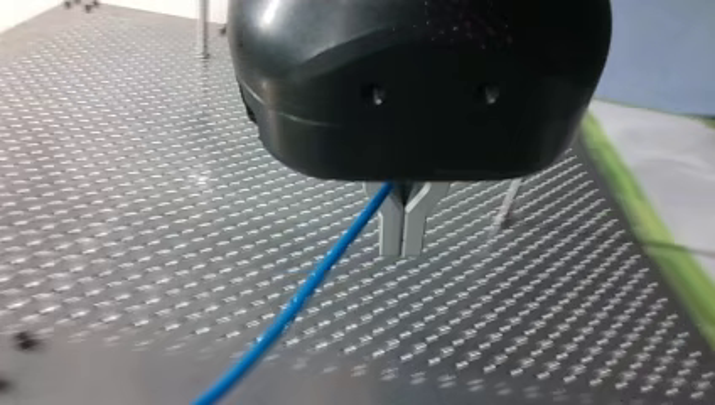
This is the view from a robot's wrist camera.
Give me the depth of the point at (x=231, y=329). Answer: ~34.6 centimeters
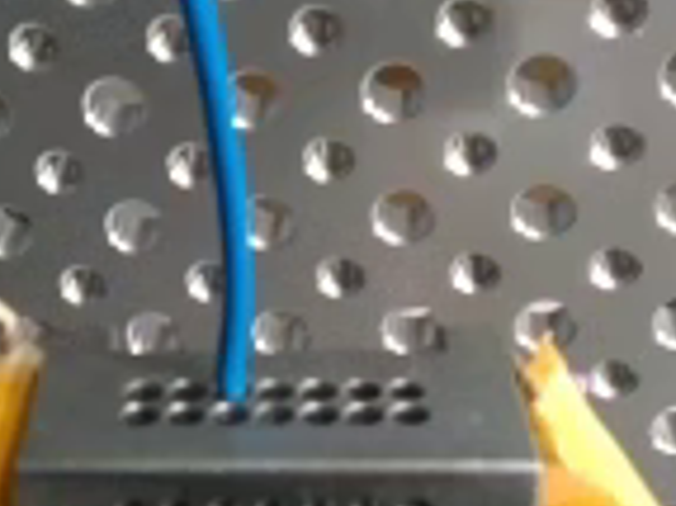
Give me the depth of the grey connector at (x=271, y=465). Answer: ~11.2 centimeters
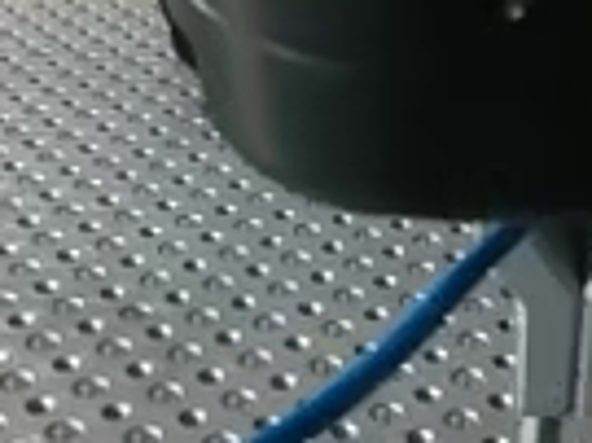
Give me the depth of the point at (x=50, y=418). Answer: ~35.3 centimeters
